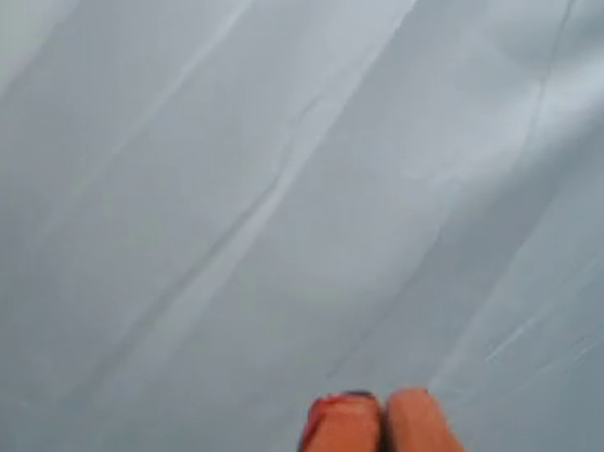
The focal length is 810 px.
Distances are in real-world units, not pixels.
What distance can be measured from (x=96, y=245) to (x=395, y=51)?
320mm

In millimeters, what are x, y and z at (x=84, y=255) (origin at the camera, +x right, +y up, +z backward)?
(-186, -26, -718)

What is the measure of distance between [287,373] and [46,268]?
23.4 centimetres

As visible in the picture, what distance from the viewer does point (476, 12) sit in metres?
0.759

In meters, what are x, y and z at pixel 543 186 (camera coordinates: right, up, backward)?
(0.240, 0.039, -0.788)

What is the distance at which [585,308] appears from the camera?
80.7 centimetres

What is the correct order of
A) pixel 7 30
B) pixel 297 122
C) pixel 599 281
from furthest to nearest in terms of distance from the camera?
pixel 599 281 > pixel 297 122 > pixel 7 30

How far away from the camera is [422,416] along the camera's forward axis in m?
0.104

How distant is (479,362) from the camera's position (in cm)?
79.1

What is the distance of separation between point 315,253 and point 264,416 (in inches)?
6.36

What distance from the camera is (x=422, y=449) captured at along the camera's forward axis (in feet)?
0.311

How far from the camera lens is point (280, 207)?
75.0 centimetres

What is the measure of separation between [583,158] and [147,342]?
455 mm

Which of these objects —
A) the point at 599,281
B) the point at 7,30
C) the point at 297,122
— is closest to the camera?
the point at 7,30

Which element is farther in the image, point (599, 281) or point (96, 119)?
point (599, 281)

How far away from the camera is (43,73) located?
696 millimetres

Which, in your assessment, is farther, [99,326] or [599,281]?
[599,281]

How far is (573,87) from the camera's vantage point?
0.785 meters

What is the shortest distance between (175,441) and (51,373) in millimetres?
125

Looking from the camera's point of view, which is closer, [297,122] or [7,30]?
[7,30]

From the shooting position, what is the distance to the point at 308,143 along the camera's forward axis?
747 mm

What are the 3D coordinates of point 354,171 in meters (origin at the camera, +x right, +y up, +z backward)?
(0.050, 0.051, -0.759)

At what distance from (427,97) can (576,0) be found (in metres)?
0.181
